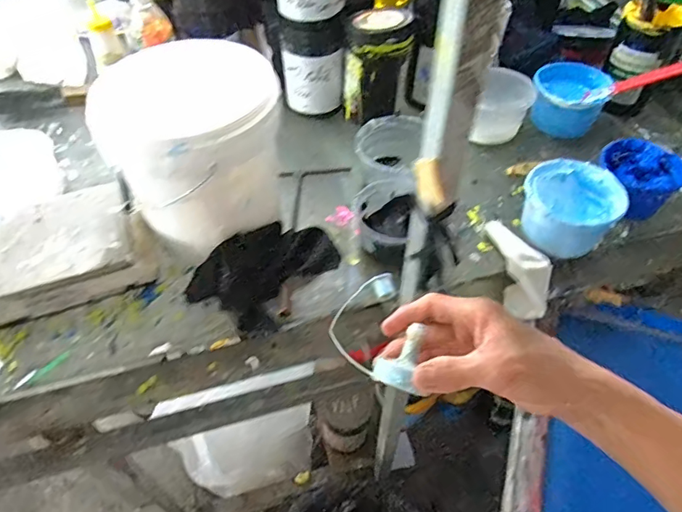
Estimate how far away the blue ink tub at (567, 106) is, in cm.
86.1
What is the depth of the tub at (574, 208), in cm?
70.3
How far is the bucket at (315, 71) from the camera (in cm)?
87.6
